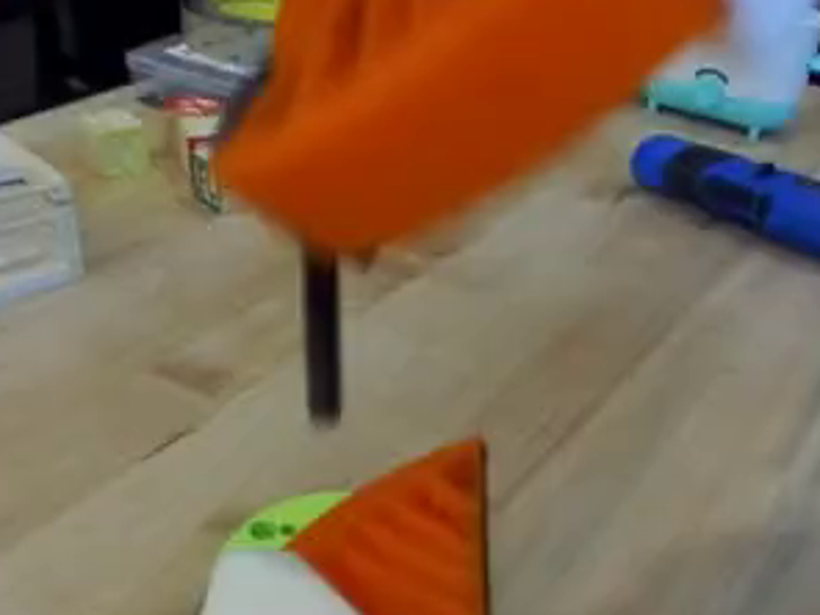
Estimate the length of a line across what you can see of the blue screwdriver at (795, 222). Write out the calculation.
True size ~ 4.2 cm
Edges: (786, 246), (811, 181)
Size in the image = sqrt((811 - 786)**2 + (246 - 181)**2) = 70 px
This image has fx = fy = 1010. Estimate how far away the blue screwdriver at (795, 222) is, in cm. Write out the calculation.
Depth = focal length * true size / size in the image = 1010 * 4.2 / 70 = 60.6 cm
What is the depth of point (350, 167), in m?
0.098
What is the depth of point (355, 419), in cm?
45.5
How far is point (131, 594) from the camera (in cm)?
36.2
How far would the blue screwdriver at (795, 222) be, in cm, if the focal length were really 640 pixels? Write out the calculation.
Depth = focal length * true size / size in the image = 640 * 4.2 / 70 = 38.4 cm
